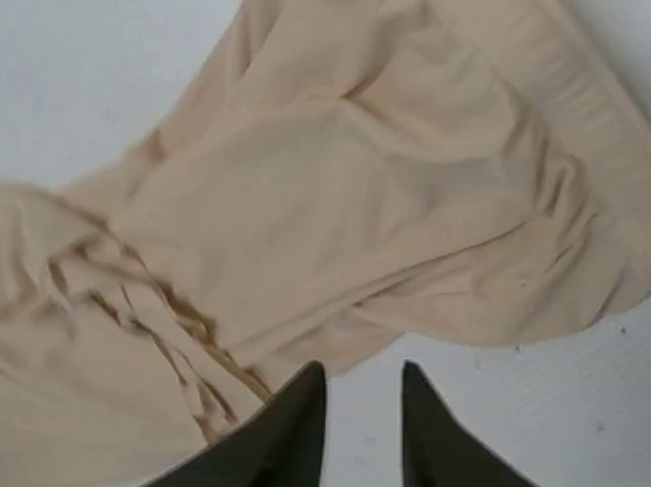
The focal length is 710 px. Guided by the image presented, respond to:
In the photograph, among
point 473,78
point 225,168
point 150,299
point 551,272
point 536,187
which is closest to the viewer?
point 473,78

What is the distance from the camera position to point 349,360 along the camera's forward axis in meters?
0.376

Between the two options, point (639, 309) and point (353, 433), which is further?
point (353, 433)

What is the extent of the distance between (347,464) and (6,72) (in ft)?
0.974

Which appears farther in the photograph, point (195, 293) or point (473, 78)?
point (195, 293)

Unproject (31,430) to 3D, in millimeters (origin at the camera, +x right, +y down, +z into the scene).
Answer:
(-190, 122, 465)

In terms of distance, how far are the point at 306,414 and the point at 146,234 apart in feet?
0.984

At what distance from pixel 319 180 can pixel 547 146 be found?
0.120m

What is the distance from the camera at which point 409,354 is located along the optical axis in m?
0.364

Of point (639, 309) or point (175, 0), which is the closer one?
point (639, 309)

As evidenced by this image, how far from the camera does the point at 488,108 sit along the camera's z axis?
272 millimetres

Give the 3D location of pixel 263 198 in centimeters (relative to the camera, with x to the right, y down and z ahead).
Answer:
(-3.1, -2.3, 37.4)

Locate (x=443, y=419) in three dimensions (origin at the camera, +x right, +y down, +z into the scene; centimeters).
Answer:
(1.8, 2.7, 10.7)

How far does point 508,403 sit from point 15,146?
12.55 inches

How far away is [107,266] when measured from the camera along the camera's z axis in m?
0.414

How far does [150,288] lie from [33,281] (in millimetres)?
95

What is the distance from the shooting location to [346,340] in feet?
1.228

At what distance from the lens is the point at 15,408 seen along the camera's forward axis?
466 mm

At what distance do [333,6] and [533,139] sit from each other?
4.04 inches

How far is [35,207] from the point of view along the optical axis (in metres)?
0.435

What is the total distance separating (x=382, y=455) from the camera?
38.2 cm

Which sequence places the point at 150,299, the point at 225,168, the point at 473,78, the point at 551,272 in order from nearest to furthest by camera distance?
the point at 473,78 → the point at 551,272 → the point at 225,168 → the point at 150,299

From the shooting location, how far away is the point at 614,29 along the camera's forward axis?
0.967 feet
